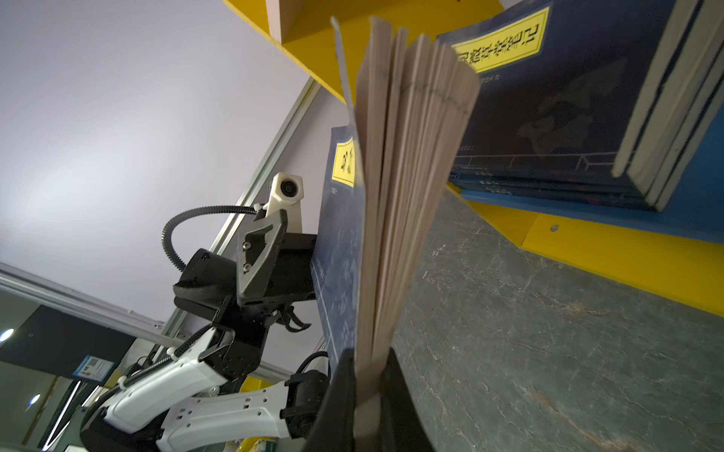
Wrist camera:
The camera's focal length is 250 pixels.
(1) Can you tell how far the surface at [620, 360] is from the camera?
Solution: Roughly 0.238 m.
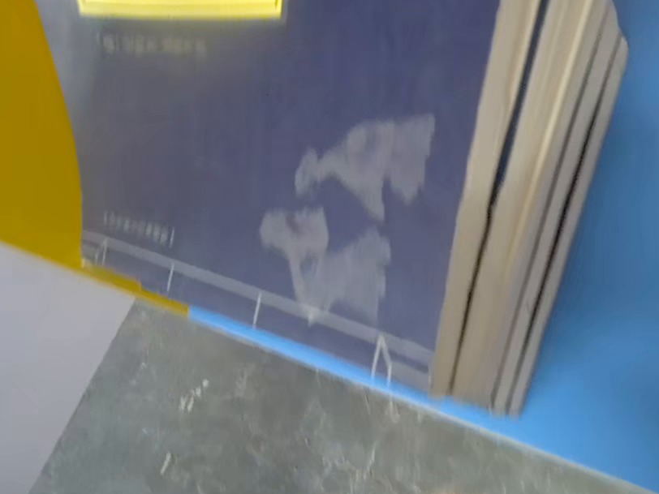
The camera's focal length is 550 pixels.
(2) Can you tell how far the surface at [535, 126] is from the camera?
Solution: Roughly 0.137 m.
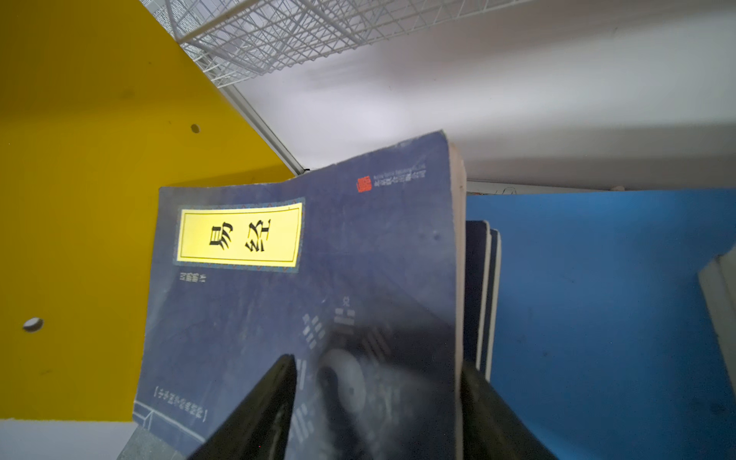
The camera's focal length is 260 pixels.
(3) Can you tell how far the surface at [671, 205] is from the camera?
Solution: Roughly 0.147 m.
